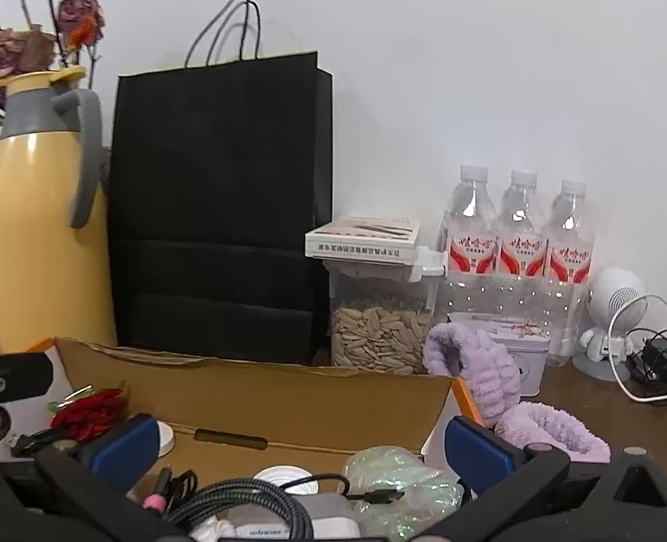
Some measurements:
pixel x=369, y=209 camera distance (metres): 0.544
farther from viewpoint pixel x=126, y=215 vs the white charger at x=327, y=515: pixel x=126, y=215
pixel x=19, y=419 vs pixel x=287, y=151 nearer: pixel x=19, y=419
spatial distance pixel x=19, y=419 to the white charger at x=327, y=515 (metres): 0.242
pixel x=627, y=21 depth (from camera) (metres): 0.428
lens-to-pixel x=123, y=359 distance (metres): 0.314
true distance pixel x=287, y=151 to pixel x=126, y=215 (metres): 0.214
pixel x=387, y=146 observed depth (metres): 0.525
